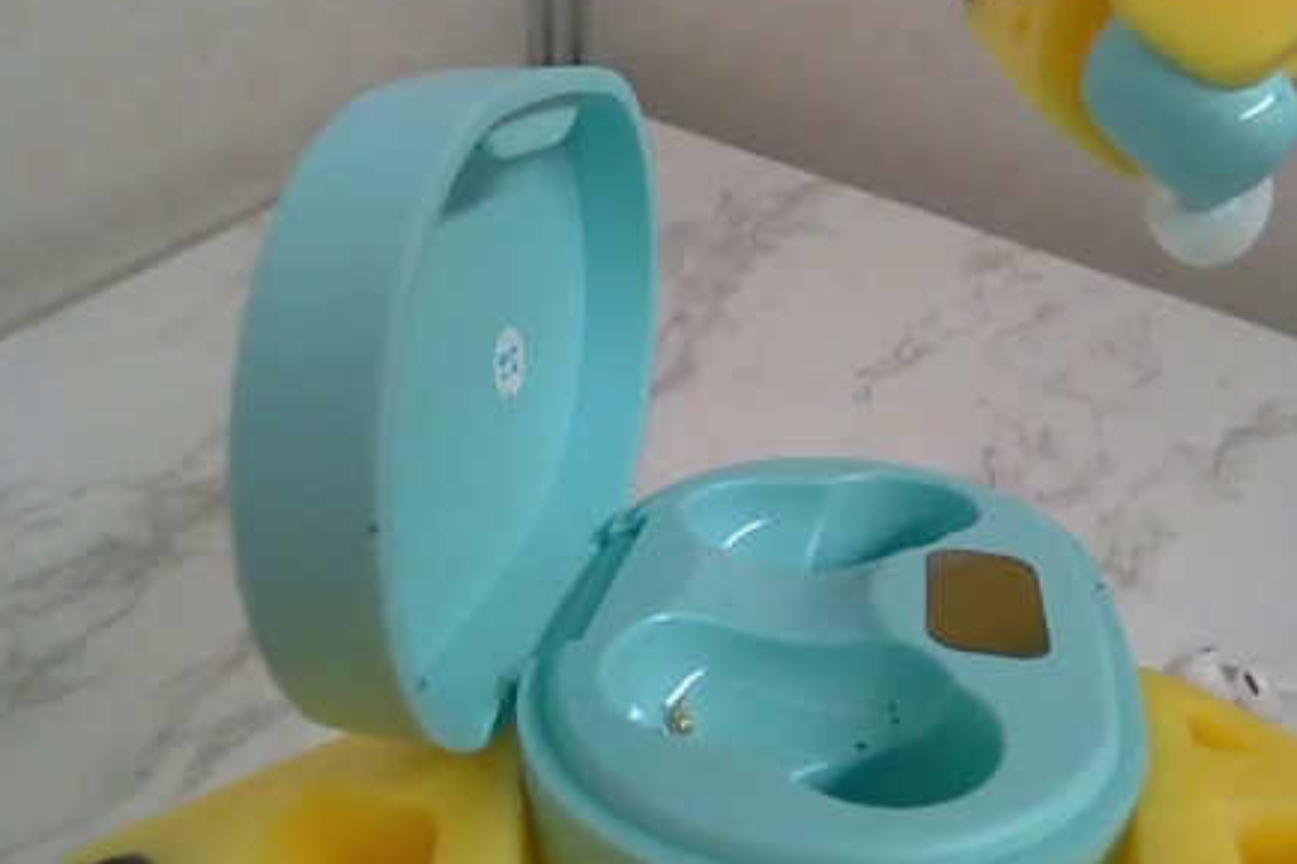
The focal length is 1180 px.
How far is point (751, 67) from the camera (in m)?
0.83
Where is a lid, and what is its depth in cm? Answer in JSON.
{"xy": [440, 402], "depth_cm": 7.5}
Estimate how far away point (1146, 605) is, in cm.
48.0
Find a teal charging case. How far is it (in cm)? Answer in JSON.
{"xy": [817, 701], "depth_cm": 7.8}
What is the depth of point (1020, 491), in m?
0.53
